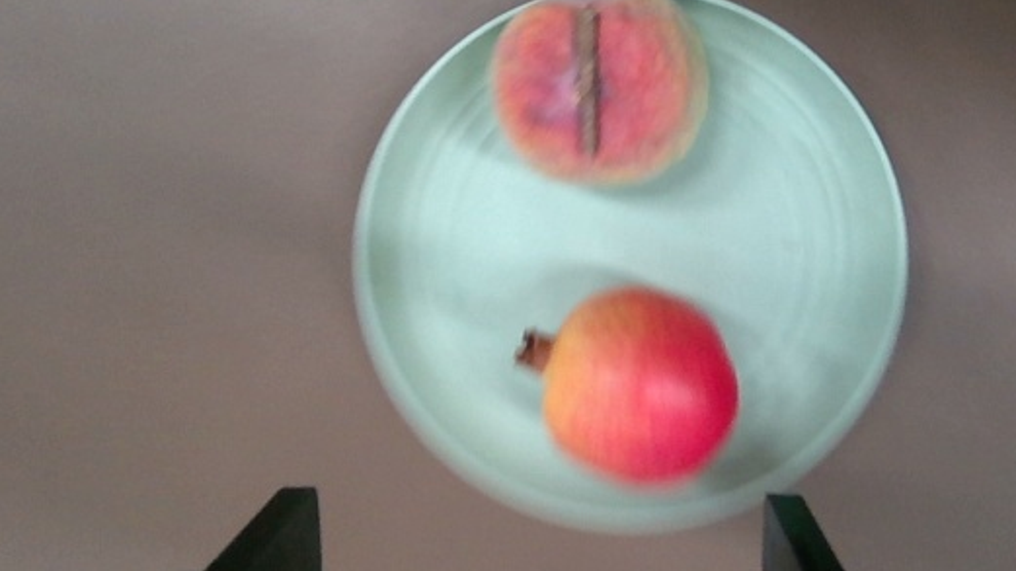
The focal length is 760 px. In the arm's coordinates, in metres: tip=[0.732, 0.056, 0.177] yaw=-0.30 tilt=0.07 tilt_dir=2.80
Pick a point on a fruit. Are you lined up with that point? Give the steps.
Fruit: at (599, 76)
Spot straight below the gripper: (588, 361)
Gap right in the picture ≈ 0.006 m
Gap up in the picture ≈ 0.101 m
Picture right, in the arm's axes = (cos(yaw), sin(yaw)) = (cos(-0.30), sin(-0.30)) = (0.955, -0.296)
Picture up, in the arm's axes = (-sin(yaw), cos(yaw)) = (0.296, 0.955)
Move = gap right · picture right + gap up · picture up = 0.006 · (0.955, -0.296) + 0.101 · (0.296, 0.955) = (0.036, 0.095) m
Target = tip + move = (0.732, 0.056) + (0.036, 0.095) = (0.768, 0.151) m
Length of the move = √(0.036² + 0.095²) = 0.102 m
Lined up (within 0.02 m)? 0.102 ≥ 0.02, so no
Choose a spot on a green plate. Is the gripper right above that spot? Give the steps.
Green plate: at (773, 227)
Spot straight below the gripper: (588, 361)
Gap right in the picture ≈ 0.077 m
Gap up in the picture ≈ 0.044 m
Picture right, in the arm's axes = (cos(yaw), sin(yaw)) = (cos(-0.30), sin(-0.30)) = (0.955, -0.296)
Picture up, in the arm's axes = (-sin(yaw), cos(yaw)) = (0.296, 0.955)
Move = gap right · picture right + gap up · picture up = 0.077 · (0.955, -0.296) + 0.044 · (0.296, 0.955) = (0.087, 0.019) m
Target = tip + move = (0.732, 0.056) + (0.087, 0.019) = (0.819, 0.075) m
Length of the move = √(0.087² + 0.019²) = 0.089 m
Lined up (within 0.02 m)? 0.089 ≥ 0.02, so no
